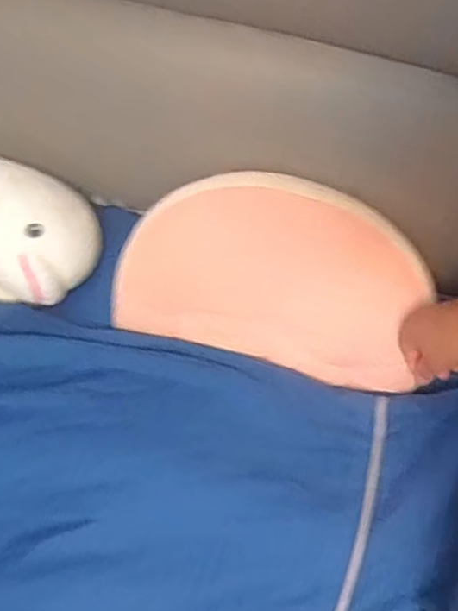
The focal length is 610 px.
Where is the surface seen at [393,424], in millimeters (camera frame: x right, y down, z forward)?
(183, 132, 685)

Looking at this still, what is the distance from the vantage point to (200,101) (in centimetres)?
71.1

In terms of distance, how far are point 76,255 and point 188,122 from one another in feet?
0.702

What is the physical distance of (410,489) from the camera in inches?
25.34

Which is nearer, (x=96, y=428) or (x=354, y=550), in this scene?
(x=354, y=550)

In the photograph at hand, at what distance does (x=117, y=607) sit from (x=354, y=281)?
440mm

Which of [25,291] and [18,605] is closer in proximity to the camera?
[18,605]

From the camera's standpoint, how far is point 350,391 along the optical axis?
0.718 m

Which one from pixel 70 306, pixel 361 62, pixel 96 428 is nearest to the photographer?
pixel 361 62

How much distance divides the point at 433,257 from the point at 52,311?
512 millimetres

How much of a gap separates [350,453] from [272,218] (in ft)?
0.904

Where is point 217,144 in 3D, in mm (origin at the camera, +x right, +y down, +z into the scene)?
(-14, -200, 759)

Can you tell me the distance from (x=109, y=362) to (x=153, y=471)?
0.146 m

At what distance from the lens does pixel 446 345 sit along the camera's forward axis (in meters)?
0.589

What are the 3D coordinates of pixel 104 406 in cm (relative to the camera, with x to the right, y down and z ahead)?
(-14.4, 11.7, 71.8)

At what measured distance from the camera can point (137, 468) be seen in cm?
68.6

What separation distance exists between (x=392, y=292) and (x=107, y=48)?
41.6 cm

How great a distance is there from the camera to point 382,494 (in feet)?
2.132

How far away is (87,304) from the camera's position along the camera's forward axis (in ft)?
2.604

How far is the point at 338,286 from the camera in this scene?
2.330 feet

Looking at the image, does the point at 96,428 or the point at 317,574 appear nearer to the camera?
the point at 317,574

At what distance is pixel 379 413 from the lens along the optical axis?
0.697 metres

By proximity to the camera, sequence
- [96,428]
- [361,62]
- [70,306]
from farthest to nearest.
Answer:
[70,306]
[96,428]
[361,62]
